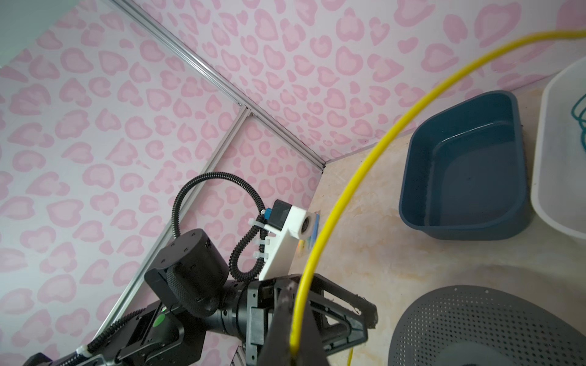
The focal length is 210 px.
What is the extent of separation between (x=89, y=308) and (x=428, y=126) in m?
0.956

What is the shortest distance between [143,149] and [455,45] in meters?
0.845

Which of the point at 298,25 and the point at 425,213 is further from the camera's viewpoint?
the point at 298,25

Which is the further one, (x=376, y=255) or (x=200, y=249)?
(x=376, y=255)

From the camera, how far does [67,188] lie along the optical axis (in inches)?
22.33

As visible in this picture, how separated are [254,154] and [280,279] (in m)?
0.670

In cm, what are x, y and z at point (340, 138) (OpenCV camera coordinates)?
(18.2, -15.8, 76.5)

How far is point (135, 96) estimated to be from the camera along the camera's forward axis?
0.663 meters

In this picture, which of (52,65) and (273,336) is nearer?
(273,336)

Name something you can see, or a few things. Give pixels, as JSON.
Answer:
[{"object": "yellow wire", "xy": [355, 184]}]

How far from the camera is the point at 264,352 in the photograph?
0.061m

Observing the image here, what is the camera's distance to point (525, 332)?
19.2cm

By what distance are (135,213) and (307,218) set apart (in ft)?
2.079

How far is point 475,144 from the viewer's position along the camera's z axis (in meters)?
0.390

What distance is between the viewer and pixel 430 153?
0.453 meters

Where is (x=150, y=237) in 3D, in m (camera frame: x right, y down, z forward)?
(-0.439, 0.157, 0.638)

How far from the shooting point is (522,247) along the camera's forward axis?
27.1 cm

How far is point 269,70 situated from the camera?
648 mm
